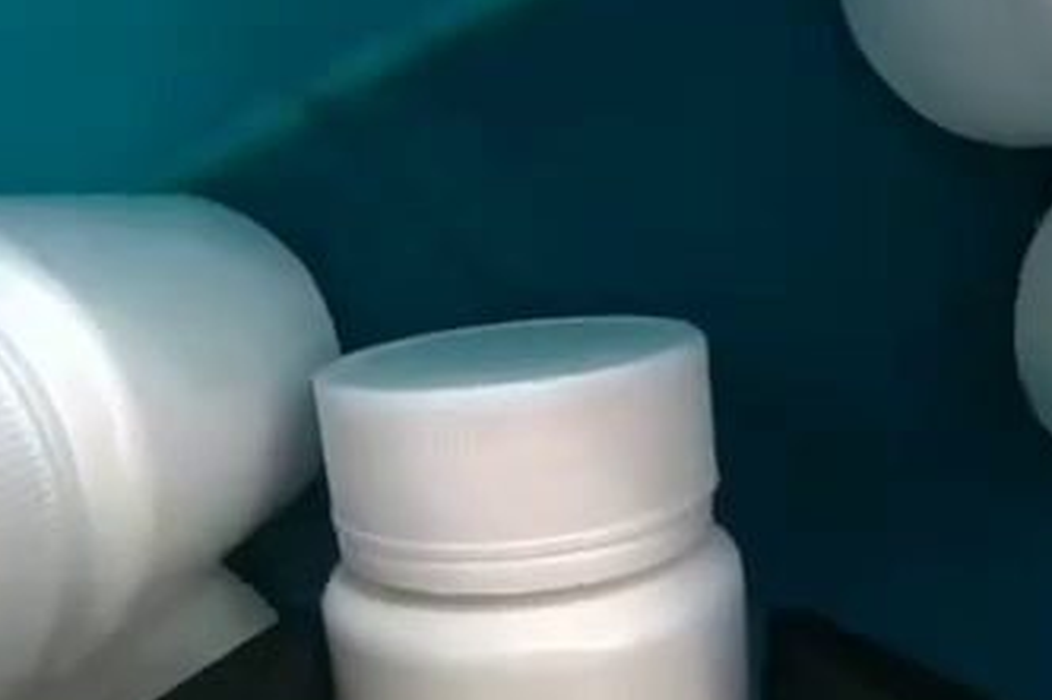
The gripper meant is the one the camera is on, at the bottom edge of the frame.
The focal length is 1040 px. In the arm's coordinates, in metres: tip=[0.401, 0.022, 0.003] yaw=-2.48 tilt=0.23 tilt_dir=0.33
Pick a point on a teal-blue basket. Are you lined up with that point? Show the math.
Teal-blue basket: pixel (549, 118)
Going straight down, the gripper lands at: (576, 661)
Error right in the image ≈ -0.007 m
Error up in the image ≈ 0.055 m
Image right, in the arm's axes = (cos(yaw), sin(yaw)) = (cos(-2.48), sin(-2.48)) = (-0.789, -0.614)
Image up, in the arm's axes = (-sin(yaw), cos(yaw)) = (0.614, -0.789)
Move = error right × image right + error up × image up = -0.007 × (-0.789, -0.614) + 0.055 × (0.614, -0.789) = (0.039, -0.039) m
Target = tip + move = (0.401, 0.022) + (0.039, -0.039) = (0.440, -0.017) m
Length of the move = √(0.039² + (-0.039)²) = 0.055 m
Lined up (within 0.02 m)? 0.055 ≥ 0.02, so no
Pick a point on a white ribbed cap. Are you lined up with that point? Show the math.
White ribbed cap: pixel (514, 432)
Going straight down, the gripper lands at: (576, 661)
Error right in the image ≈ -0.004 m
Error up in the image ≈ 0.029 m
Image right, in the arm's axes = (cos(yaw), sin(yaw)) = (cos(-2.48), sin(-2.48)) = (-0.789, -0.614)
Image up, in the arm's axes = (-sin(yaw), cos(yaw)) = (0.614, -0.789)
Move = error right × image right + error up × image up = -0.004 × (-0.789, -0.614) + 0.029 × (0.614, -0.789) = (0.021, -0.020) m
Target = tip + move = (0.401, 0.022) + (0.021, -0.020) = (0.422, 0.002) m
Length of the move = √(0.021² + (-0.020)²) = 0.029 m
Lined up (within 0.02 m)? 0.029 ≥ 0.02, so no
